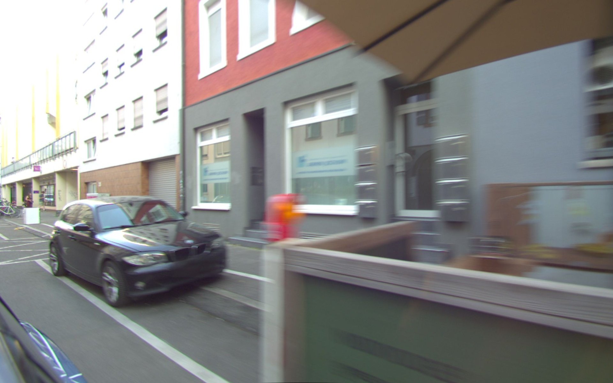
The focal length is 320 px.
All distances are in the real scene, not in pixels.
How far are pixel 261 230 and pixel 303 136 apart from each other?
2.58 m

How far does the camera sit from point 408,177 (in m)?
6.01

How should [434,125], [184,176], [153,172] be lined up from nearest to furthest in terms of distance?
[434,125] → [184,176] → [153,172]

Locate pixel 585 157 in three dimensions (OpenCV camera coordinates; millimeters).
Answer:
(3521, -398, 3950)

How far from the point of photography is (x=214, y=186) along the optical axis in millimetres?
10321

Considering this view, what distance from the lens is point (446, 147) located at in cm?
492

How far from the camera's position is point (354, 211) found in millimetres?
6305

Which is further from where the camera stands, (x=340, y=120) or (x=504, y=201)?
(x=340, y=120)

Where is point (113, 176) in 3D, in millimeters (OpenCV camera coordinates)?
(-8991, -620, 15209)

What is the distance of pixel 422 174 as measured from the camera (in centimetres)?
594

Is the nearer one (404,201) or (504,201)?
(504,201)

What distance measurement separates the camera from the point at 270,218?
25.0ft

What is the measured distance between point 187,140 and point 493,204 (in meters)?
8.90

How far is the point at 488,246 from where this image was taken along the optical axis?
4634mm

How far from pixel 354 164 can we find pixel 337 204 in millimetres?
1051

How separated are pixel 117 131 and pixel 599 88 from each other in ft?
54.4

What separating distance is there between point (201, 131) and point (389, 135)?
6361 mm

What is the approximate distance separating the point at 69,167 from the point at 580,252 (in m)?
24.2

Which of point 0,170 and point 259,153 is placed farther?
point 0,170

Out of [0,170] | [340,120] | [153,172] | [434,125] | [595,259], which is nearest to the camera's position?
[595,259]

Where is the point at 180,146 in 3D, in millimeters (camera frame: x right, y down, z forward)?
(-4052, -1417, 10610)

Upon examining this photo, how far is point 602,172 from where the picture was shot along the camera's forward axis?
3871 mm

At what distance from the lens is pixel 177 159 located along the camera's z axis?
36.0 feet
